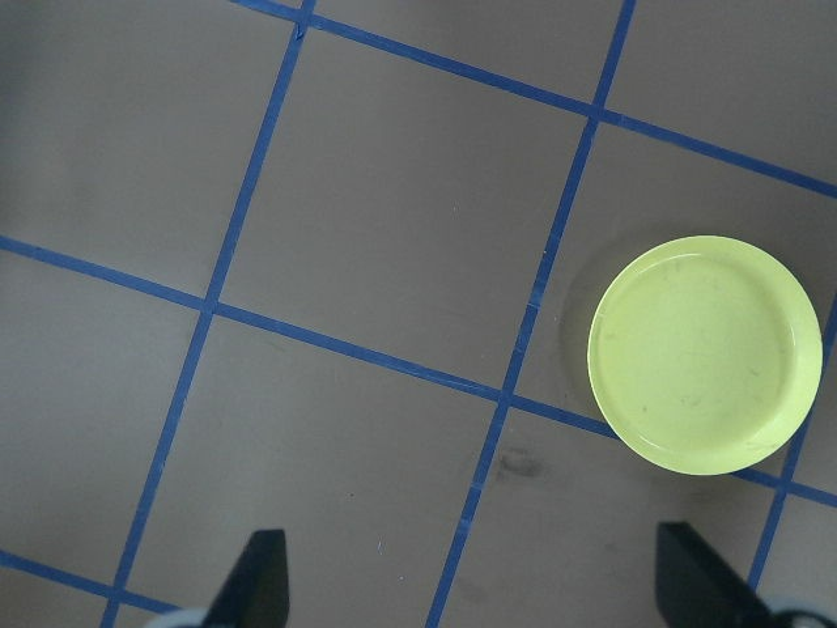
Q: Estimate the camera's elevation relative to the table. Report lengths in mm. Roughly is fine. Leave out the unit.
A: 476
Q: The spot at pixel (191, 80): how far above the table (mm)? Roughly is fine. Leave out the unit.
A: 0
